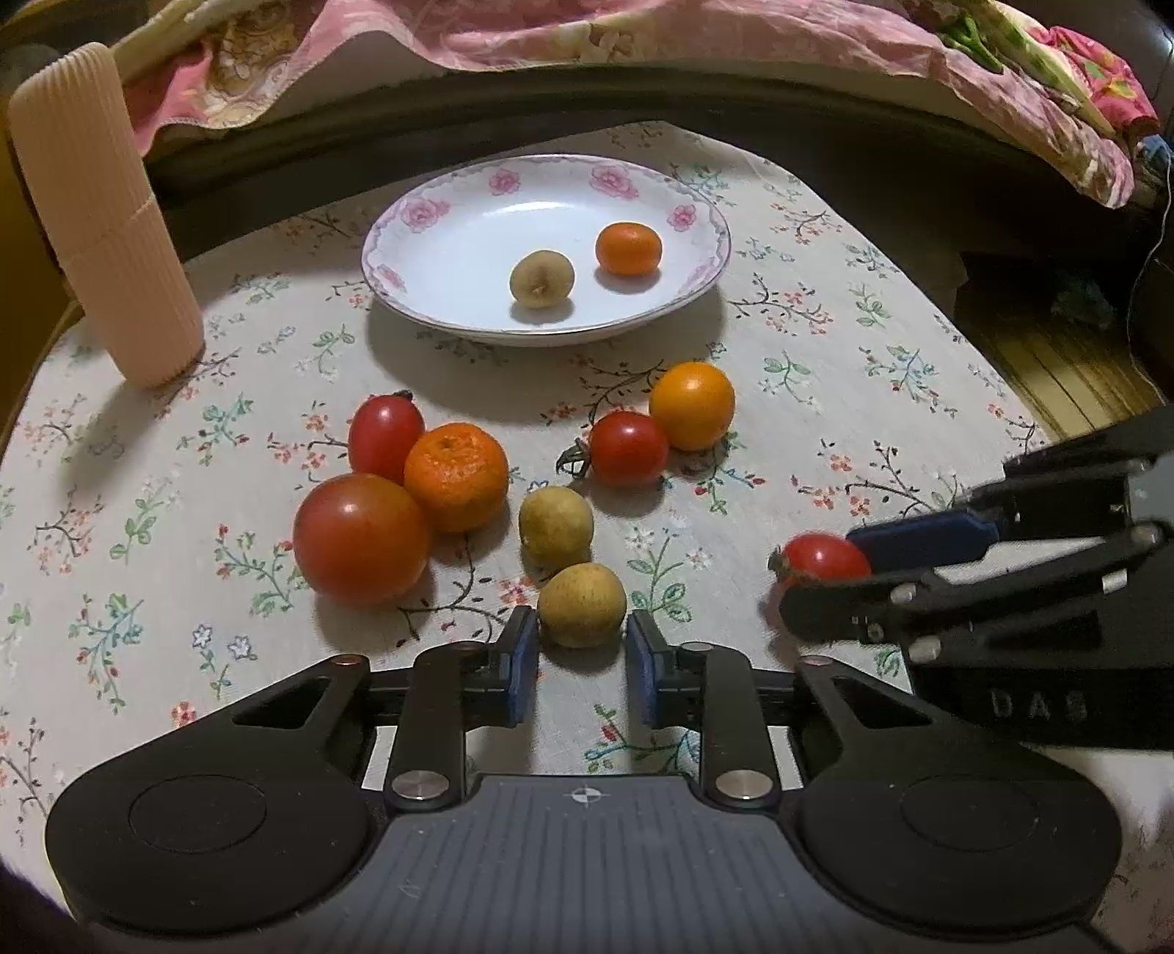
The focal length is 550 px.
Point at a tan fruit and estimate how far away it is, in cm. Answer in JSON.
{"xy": [582, 605], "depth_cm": 15.0}
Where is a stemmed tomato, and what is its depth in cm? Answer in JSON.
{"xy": [628, 448], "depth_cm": 18.2}
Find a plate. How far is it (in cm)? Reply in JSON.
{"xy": [412, 219], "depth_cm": 26.1}
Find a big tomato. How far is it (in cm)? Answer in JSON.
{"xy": [360, 537], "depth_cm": 14.3}
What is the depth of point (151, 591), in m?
0.162
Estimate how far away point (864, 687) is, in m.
0.080
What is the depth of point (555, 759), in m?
0.144
